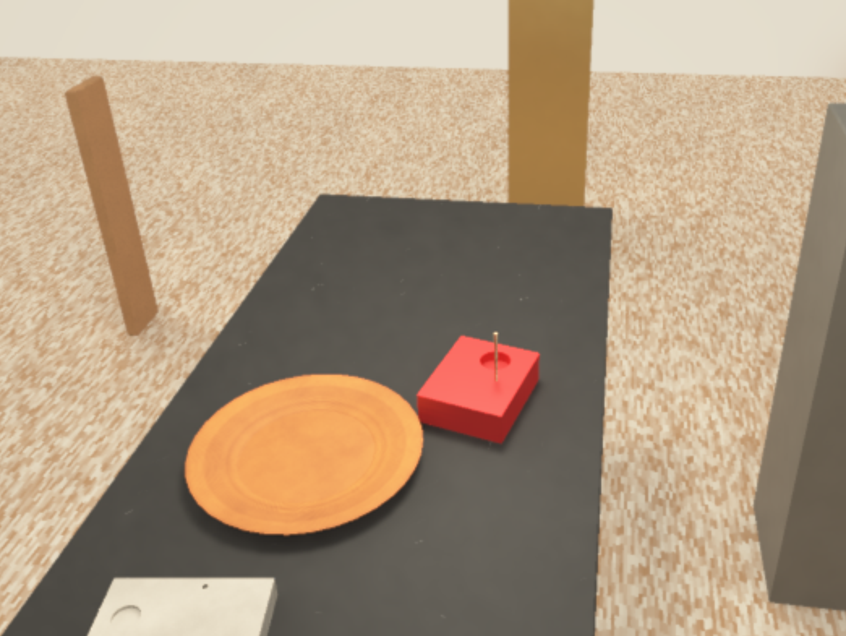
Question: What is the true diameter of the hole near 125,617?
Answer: 2.6 cm

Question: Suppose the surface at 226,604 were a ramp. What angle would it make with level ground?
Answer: 0°

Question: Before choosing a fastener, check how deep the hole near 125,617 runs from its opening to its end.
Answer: 0.4 cm

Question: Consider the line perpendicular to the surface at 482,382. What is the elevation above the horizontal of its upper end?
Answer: 90°

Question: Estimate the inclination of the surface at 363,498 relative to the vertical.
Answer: 78°

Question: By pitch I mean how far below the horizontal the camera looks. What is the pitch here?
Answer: 33°

